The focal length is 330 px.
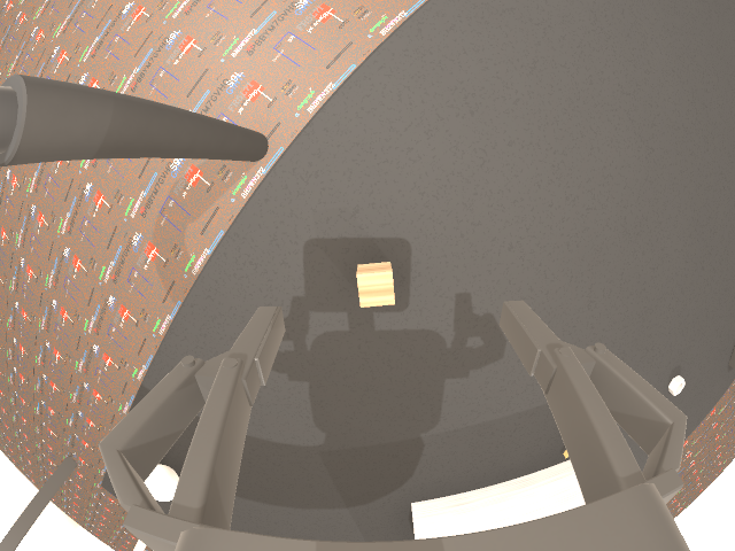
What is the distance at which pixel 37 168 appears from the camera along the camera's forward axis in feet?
2.822

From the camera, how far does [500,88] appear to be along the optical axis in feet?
0.557

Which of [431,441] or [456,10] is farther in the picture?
[431,441]

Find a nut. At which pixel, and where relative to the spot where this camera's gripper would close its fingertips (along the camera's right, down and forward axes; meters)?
(677, 385), offset (0.324, 0.102, 0.101)

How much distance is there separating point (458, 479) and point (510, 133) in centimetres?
29.8

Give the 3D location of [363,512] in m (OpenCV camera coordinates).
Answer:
(-0.004, 0.250, 0.286)

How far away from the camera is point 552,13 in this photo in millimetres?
149

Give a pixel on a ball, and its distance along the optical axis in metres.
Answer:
[162,483], 0.244 metres

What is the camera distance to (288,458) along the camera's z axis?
10.24 inches

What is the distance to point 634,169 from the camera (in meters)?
0.180

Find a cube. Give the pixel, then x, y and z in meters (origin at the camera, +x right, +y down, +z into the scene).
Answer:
[376,285], at (0.005, 0.006, 0.187)

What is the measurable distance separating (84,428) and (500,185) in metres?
2.301

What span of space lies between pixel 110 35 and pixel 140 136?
1037 millimetres

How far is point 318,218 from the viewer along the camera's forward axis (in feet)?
0.645

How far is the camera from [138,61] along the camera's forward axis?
2.521 ft

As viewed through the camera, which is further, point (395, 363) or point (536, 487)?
point (536, 487)

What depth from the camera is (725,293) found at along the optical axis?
0.209 meters

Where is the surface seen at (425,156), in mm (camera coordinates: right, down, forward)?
(34, -70, 185)

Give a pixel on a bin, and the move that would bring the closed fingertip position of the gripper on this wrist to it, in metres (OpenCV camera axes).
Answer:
(500, 504), offset (0.118, 0.206, 0.119)

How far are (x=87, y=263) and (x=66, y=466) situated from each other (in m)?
1.763

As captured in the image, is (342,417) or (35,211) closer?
(342,417)
